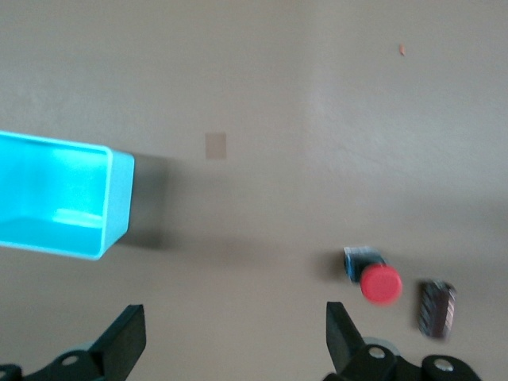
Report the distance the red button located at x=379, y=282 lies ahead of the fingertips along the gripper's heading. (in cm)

13.2 centimetres

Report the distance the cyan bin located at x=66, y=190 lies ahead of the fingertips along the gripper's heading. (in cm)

20.6 centimetres

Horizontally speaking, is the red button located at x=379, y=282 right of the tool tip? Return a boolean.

True

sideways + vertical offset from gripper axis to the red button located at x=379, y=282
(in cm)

13.0 centimetres to the right / 3.5 centimetres down

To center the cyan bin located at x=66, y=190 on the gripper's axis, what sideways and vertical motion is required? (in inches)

8.6 inches to the left / 1.9 inches up

